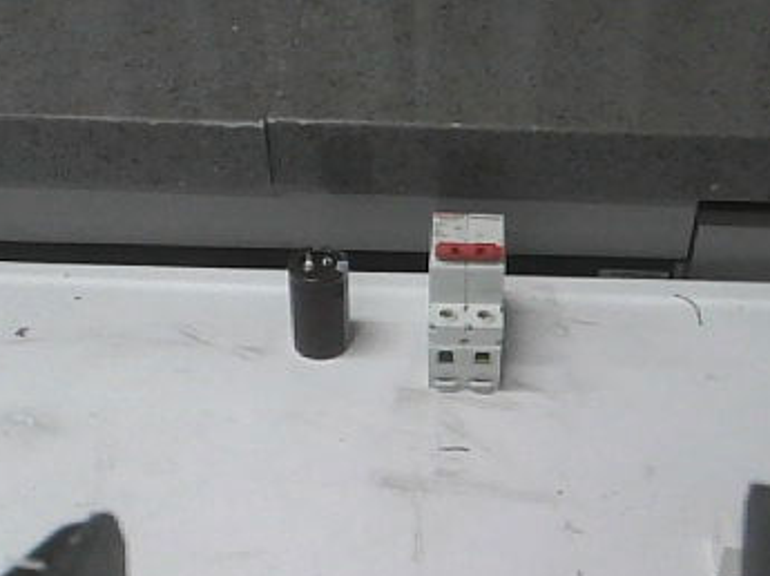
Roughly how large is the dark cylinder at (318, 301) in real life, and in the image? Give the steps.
Actual size ≈ 5.7 cm
Endpoints: (317, 248), (320, 358)
Size in pixels = √((320 − 317)² + (358 − 248)²) = 110 px
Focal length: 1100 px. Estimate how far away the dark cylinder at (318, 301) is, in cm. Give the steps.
Distance = focal length × actual size / size in pixels = 1100 × 5.7 / 110 = 57.0 cm
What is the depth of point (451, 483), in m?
0.493
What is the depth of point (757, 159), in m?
0.551
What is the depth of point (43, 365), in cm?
55.4
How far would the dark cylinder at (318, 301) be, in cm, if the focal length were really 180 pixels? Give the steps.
Distance = focal length × actual size / size in pixels = 180 × 5.7 / 110 = 9.3 cm
